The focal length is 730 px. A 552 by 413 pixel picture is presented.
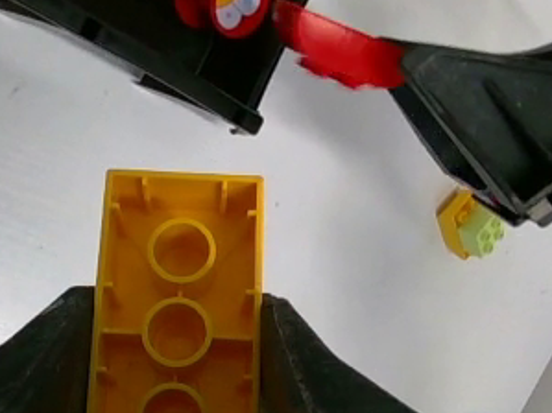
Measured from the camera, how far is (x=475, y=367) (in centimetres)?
80.2

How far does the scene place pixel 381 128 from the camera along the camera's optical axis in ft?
1.780

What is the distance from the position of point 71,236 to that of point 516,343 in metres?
0.618

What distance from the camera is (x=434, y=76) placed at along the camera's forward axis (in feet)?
1.002

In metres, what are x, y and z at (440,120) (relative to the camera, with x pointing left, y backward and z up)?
(-0.068, -0.313, 0.036)

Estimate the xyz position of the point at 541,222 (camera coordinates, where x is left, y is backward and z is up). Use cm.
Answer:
(-11.2, -31.9, -0.7)

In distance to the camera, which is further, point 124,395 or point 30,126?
point 30,126

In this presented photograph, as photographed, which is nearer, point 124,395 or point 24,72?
point 124,395

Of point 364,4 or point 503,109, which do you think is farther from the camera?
point 364,4

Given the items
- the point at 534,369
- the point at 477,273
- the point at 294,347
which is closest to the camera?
the point at 294,347

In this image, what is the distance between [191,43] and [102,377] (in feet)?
0.968

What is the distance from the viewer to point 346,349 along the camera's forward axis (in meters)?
0.616

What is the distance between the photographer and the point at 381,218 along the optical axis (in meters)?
0.583

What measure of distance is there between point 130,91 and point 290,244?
0.604ft

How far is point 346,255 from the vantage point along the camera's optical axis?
569mm

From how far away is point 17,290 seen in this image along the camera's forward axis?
1.241 ft

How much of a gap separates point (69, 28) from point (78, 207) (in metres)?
0.143

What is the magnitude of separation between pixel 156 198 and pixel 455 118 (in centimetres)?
19.8

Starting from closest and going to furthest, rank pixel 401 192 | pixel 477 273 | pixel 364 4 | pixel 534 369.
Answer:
pixel 364 4
pixel 401 192
pixel 477 273
pixel 534 369

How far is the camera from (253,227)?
0.145 m

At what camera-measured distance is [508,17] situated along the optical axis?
607mm

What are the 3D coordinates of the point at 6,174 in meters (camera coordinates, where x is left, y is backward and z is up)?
(0.134, -0.351, 0.016)
